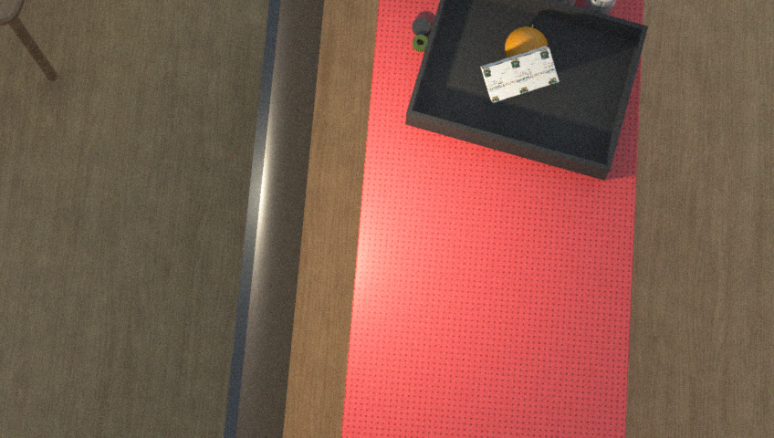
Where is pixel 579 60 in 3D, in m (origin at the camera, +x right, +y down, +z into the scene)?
(0.378, -0.312, 2.808)

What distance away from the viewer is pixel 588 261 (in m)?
2.723

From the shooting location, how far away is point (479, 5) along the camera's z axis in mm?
2832

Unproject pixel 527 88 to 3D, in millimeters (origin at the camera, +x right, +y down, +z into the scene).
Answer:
(263, -244, 2676)

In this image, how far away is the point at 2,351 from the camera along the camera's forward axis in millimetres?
3509

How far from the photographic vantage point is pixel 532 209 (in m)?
2.745

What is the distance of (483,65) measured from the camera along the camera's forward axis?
280.5 centimetres

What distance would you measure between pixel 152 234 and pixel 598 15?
4.469ft

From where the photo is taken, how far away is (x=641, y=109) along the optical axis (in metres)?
3.658

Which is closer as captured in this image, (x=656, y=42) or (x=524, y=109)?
(x=524, y=109)

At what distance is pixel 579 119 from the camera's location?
2.782 meters

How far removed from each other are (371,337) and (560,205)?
44.4 cm

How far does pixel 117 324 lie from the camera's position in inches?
138.83

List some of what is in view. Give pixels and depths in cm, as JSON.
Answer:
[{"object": "box", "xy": [519, 74], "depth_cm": 267.1}, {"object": "gear", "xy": [420, 39], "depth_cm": 280.7}]

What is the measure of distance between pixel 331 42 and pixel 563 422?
4.637 ft

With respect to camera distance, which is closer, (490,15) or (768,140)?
(490,15)

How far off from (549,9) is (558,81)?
0.189 m

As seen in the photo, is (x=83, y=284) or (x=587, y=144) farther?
(x=83, y=284)
